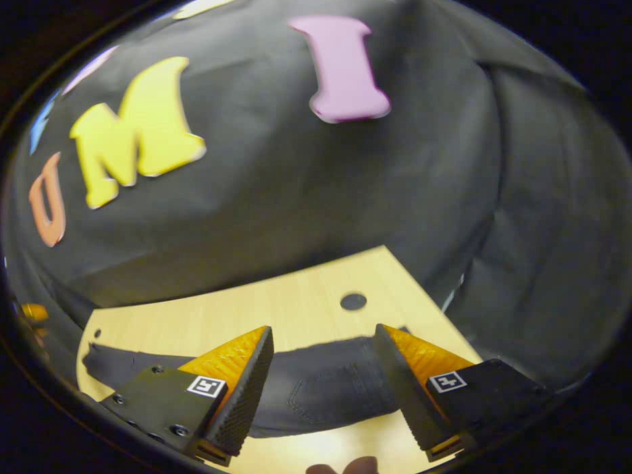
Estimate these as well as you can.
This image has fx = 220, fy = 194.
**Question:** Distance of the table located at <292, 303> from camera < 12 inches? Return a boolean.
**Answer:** false

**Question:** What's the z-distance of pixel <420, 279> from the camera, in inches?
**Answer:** around 25.1 inches

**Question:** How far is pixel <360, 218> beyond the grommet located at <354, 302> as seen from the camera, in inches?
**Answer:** around 3.7 inches

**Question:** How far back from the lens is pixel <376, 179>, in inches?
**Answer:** around 18.3 inches

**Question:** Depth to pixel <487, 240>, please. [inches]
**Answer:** around 22.9 inches

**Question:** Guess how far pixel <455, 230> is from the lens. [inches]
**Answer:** around 21.8 inches

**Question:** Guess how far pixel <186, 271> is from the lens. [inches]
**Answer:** around 18.3 inches

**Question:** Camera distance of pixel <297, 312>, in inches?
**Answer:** around 16.6 inches

